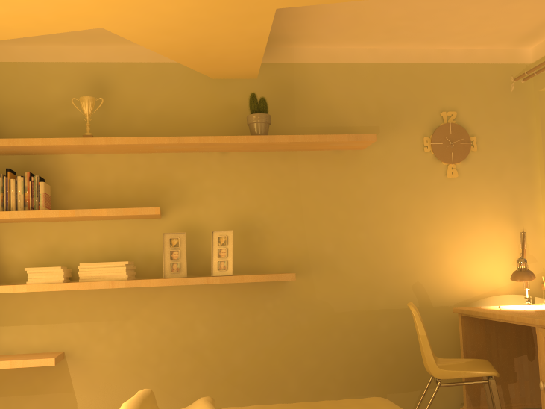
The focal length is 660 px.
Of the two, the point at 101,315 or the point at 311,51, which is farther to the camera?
the point at 311,51

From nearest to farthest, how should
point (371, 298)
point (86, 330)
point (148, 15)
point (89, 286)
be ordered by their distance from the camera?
1. point (148, 15)
2. point (89, 286)
3. point (86, 330)
4. point (371, 298)

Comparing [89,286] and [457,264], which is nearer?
[89,286]

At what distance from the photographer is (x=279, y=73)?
13.7 ft

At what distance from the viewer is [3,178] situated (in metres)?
3.67

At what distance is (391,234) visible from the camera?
4183 millimetres

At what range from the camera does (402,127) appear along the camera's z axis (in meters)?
4.27

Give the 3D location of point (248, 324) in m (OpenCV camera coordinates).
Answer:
(-0.14, 0.73, 4.01)

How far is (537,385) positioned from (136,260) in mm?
2570

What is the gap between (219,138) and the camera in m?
3.79

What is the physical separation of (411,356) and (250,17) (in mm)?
2318

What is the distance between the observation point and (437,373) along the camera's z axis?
3391 mm

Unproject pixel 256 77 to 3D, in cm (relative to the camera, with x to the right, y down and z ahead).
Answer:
(-9, -76, 398)

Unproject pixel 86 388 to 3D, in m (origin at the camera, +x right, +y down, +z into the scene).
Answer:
(-1.08, 1.07, 3.84)

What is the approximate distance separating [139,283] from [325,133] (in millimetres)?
1496

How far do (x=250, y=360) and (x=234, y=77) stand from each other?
170cm

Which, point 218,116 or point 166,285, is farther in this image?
point 218,116

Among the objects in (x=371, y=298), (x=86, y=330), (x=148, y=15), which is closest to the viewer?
(x=148, y=15)

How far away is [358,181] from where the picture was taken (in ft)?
13.7

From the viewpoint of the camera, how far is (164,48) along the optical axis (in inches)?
134

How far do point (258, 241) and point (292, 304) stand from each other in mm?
443

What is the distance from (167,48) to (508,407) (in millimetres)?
2885

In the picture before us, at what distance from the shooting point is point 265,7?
292 cm
